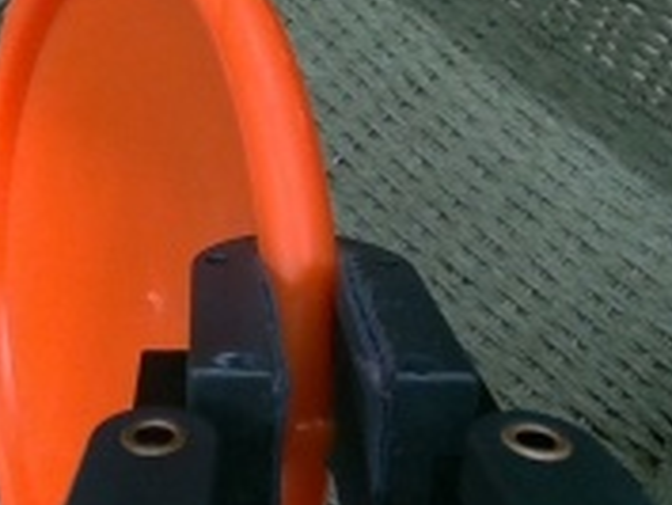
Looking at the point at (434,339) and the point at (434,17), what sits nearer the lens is the point at (434,339).
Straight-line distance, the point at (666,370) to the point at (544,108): 5 in.
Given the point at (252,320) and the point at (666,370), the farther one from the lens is the point at (666,370).
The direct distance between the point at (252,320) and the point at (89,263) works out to 6 in.
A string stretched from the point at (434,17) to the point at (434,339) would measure 14 in.
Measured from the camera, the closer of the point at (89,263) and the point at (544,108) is the point at (89,263).
